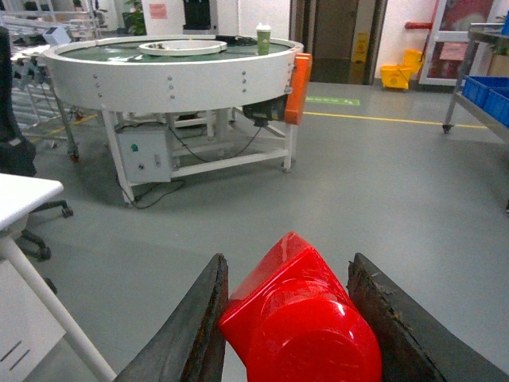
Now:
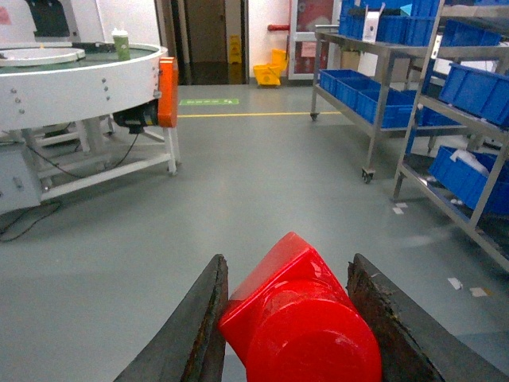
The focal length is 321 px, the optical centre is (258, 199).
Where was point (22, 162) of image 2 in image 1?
[163, 142]
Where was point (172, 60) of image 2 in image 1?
[308, 57]
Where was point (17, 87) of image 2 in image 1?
[172, 75]
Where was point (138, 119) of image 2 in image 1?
[265, 113]
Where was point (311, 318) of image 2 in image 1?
on the gripper
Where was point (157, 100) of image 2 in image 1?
[286, 96]
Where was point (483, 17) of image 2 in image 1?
out of view
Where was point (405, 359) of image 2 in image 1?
on the gripper
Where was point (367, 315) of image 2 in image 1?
on the gripper
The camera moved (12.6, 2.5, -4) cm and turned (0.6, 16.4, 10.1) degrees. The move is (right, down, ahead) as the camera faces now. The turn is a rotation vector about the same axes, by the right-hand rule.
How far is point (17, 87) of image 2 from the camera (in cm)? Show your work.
Same point in image 1: (172, 75)
Lens distortion: small
Without the rotation = (172, 75) rotated by (-0.6, -16.4, -10.1) degrees = (39, 90)
Shift in x = 39 - 17 = 22 px
Pixels from centre = 39 - 258 = -219 px
Depth = (focal length * move right - pixels from centre * move ahead) / shift = (321 * 12.6 - (-219) * (-4)) / 22 = (4044.6 - 876) / 22 = 3168.6 / 22 = 144.0 cm
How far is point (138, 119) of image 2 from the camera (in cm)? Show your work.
Same point in image 1: (265, 113)
Lens distortion: small
Without the rotation = (265, 113) rotated by (-0.6, -16.4, -10.1) degrees = (156, 121)
Shift in x = 156 - 138 = 18 px
Pixels from centre = 156 - 258 = -102 px
Depth = (focal length * move right - pixels from centre * move ahead) / shift = (321 * 12.6 - (-102) * (-4)) / 18 = (4044.6 - 408) / 18 = 3636.6 / 18 = 202.0 cm
